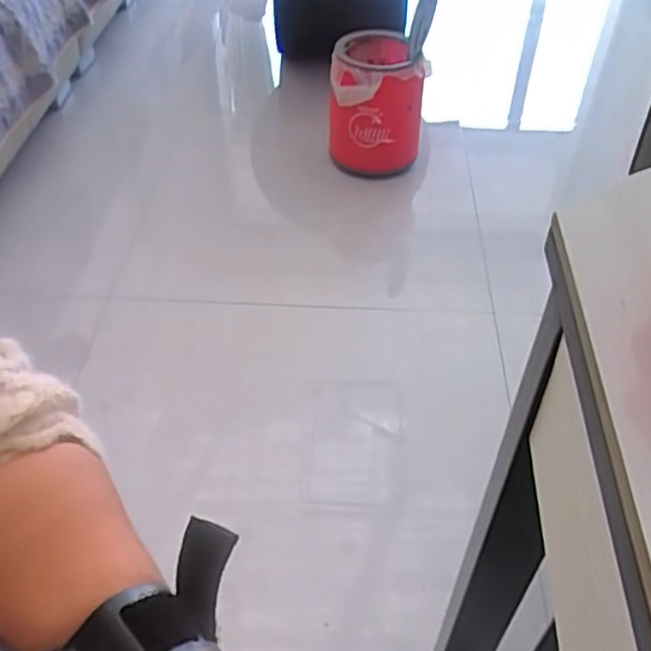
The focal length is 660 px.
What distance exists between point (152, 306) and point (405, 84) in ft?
2.528

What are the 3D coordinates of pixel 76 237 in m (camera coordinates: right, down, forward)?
(-0.590, -0.208, 1.570)

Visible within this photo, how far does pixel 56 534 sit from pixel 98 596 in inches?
1.08

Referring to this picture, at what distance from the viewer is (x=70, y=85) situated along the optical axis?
2002 mm

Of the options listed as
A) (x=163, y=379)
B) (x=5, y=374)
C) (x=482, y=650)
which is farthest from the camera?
(x=163, y=379)

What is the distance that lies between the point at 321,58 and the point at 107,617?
2.509m

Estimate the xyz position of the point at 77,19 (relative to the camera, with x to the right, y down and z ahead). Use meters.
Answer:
(-0.717, -0.886, 1.915)

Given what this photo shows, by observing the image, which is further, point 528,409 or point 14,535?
point 528,409

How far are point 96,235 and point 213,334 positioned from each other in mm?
357

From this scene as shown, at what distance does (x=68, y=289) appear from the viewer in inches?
60.52

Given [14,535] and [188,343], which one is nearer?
[14,535]

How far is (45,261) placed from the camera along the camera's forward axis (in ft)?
5.092

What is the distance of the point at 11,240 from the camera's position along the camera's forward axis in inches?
61.53

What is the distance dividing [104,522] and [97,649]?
45mm

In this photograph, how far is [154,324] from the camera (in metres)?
1.502

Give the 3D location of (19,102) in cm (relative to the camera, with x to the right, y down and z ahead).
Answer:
(-72.5, -52.8, 156.8)

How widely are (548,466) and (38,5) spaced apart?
1.796 meters

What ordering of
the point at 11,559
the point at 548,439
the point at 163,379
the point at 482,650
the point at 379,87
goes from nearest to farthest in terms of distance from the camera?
the point at 11,559, the point at 548,439, the point at 482,650, the point at 379,87, the point at 163,379

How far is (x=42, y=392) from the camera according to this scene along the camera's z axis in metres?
0.273

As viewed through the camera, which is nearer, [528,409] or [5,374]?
[5,374]

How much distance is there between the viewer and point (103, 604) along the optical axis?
224mm

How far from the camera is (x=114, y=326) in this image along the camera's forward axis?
150.9 cm

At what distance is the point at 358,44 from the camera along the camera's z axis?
165.3 cm
